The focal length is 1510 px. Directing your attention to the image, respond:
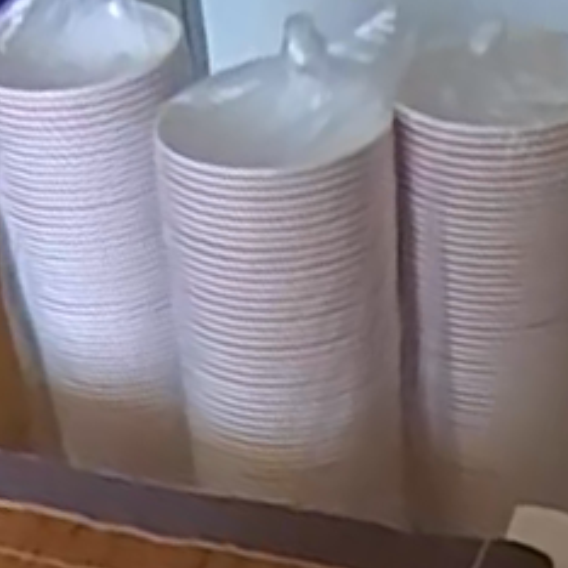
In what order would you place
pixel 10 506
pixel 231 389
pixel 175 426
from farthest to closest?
pixel 175 426, pixel 231 389, pixel 10 506

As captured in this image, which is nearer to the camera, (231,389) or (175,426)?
(231,389)

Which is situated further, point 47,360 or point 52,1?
point 47,360

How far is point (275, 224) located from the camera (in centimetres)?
101.3

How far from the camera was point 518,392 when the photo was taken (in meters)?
1.110

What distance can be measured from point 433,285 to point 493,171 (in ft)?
0.355

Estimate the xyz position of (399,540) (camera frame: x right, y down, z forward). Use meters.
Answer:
(0.070, 0.155, 0.902)

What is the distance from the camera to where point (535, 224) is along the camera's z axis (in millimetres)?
1044

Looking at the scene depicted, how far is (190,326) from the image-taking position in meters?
1.099

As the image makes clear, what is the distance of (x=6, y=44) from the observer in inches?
45.75

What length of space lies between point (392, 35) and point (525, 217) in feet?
0.505

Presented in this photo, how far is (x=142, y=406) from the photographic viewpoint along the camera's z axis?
1.279 metres

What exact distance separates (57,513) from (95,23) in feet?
1.418

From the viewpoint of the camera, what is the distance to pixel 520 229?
3.452 feet

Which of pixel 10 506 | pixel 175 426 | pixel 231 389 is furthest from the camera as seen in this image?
pixel 175 426

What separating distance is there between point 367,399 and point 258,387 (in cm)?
14.4

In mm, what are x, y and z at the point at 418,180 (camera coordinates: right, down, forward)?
(96, -73, 1078)

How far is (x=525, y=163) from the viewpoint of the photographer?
3.363 feet

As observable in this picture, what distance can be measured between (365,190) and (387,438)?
0.730 feet

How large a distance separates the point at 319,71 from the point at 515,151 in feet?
0.480

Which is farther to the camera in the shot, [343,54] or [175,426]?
[175,426]

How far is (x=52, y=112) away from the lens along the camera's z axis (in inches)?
45.34

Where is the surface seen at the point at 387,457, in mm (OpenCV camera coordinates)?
(81, 136, 1170)
